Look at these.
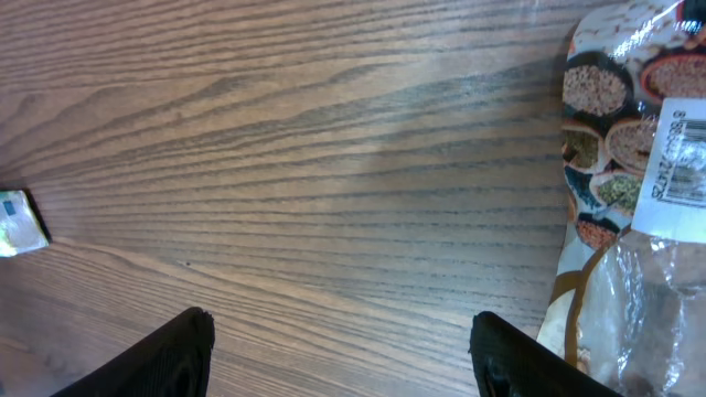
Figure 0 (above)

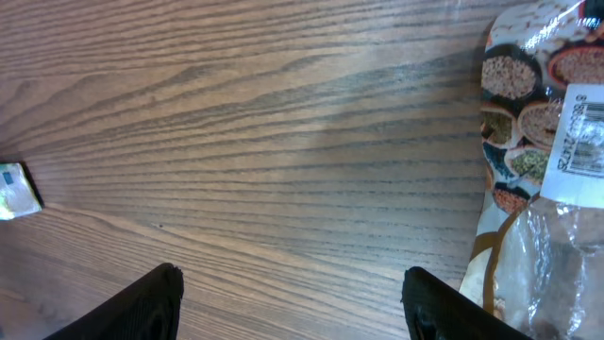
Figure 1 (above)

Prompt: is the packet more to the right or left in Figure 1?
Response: Left

